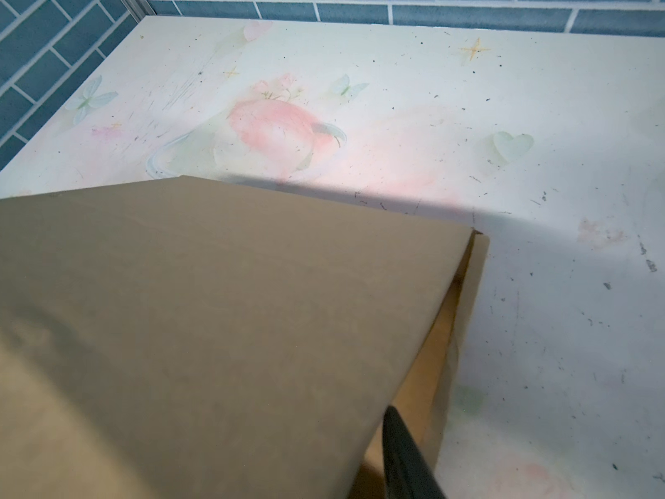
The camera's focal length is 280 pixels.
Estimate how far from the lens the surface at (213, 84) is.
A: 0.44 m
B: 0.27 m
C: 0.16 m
A
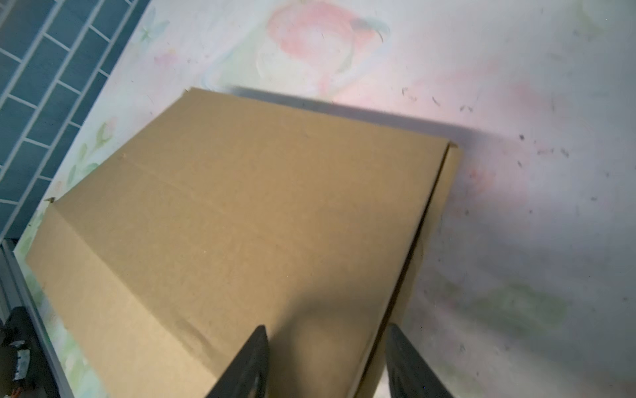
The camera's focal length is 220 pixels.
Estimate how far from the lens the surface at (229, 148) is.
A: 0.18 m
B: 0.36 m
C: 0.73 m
A
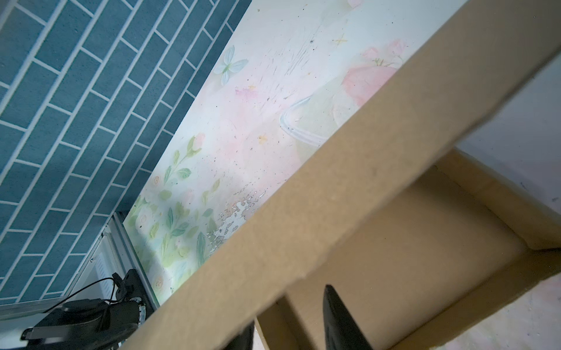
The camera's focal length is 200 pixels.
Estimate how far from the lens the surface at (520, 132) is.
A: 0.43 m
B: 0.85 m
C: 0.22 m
C
